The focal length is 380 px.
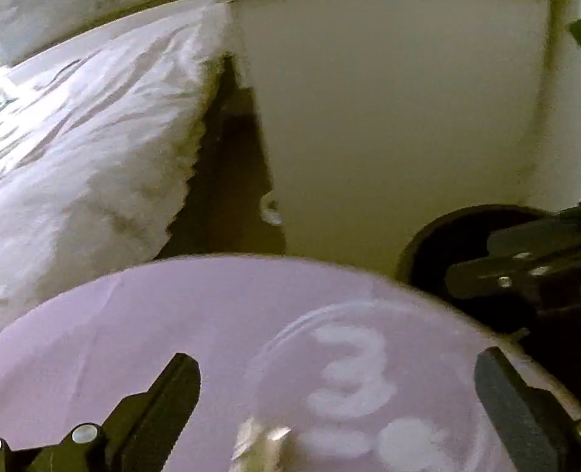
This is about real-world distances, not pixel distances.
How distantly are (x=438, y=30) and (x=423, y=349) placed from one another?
55.4 cm

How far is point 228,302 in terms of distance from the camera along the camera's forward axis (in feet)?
0.868

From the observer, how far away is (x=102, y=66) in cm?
135.5

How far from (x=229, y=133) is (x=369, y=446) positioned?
1761mm

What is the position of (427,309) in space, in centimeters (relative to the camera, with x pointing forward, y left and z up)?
(23.2, -9.0, -4.8)

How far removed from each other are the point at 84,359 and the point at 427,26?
0.648 meters

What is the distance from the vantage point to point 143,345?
245 mm

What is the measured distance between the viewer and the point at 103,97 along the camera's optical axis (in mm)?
1150

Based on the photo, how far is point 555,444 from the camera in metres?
0.055

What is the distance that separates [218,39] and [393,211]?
39.95 inches

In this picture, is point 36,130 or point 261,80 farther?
point 36,130

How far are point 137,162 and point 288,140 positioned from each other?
12.58 inches

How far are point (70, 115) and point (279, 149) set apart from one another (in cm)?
96.8

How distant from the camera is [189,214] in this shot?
949mm

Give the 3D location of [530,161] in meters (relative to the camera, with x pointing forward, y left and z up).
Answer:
(0.723, -0.545, 0.179)

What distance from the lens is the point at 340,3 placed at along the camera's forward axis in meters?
0.501

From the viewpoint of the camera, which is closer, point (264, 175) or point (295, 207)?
point (295, 207)

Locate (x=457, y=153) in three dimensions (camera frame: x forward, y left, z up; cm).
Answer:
(70.0, -33.6, 17.3)

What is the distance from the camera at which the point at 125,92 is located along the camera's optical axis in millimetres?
1131

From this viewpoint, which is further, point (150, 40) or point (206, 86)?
point (150, 40)

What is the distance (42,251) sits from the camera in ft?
1.498

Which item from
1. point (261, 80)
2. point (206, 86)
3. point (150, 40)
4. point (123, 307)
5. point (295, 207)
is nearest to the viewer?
point (123, 307)

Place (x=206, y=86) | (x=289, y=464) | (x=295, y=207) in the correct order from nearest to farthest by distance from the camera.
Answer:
1. (x=289, y=464)
2. (x=295, y=207)
3. (x=206, y=86)
